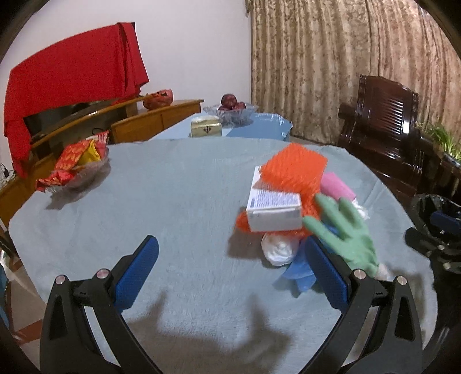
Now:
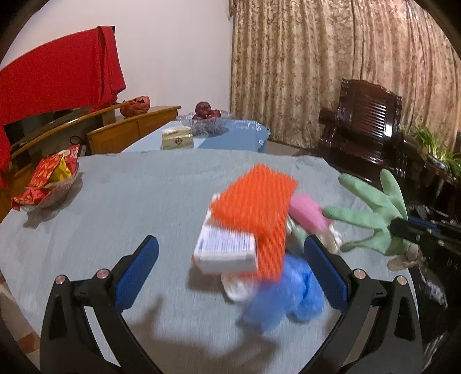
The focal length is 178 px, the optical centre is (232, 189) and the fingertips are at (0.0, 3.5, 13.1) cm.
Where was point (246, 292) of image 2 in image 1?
[287, 252]
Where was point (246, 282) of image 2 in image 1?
[287, 241]
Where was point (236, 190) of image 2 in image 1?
[280, 158]
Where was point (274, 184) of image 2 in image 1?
[309, 157]
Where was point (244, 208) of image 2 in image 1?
[289, 171]
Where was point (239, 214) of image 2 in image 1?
[286, 175]
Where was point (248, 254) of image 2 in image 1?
[296, 206]
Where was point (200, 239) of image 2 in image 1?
[251, 199]
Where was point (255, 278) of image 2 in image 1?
[296, 236]
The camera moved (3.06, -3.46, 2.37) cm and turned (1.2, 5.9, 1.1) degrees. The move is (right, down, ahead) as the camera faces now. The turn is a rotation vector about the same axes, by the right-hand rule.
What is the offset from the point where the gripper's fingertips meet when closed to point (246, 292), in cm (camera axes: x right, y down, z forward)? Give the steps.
Match in image 1: (287, 252)
Lens distortion: too large to triangulate
Depth ~ 17.5 cm
Right of the camera ~ 1.6 cm
Down from the camera ~ 11.7 cm
From the fingertips = (right, down, depth) - fingertips = (1.6, 11.7, 17.5) - (0.0, 3.5, 13.1) = (1.6, 8.2, 4.4) cm
Between the fingers? no
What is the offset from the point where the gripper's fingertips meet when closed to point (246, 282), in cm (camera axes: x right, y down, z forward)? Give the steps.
Match in image 1: (287, 241)
Lens distortion: too large to triangulate
Depth ~ 17.5 cm
Right of the camera ~ 1.5 cm
Down from the camera ~ 10.2 cm
From the fingertips = (right, down, depth) - fingertips = (1.5, 10.2, 17.5) - (0.0, 3.5, 13.1) = (1.5, 6.7, 4.4) cm
Between the fingers? no
